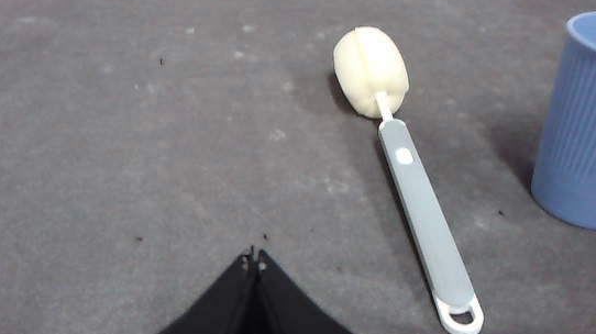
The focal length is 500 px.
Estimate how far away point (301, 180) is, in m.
0.333
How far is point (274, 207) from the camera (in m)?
0.311
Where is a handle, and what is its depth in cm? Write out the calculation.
Position in the image: (447, 275)
Edge pixels: (412, 234), (445, 222)
Apparent size = sqrt((445 - 412)^2 + (234 - 222)^2) = 35 px
Real size ≈ 1.9 cm
Depth = focal length * real size / apparent size = 500 * 1.9 / 35 = 27.1 cm
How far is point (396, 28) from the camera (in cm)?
55.6
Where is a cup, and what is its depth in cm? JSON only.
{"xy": [564, 182], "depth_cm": 29.1}
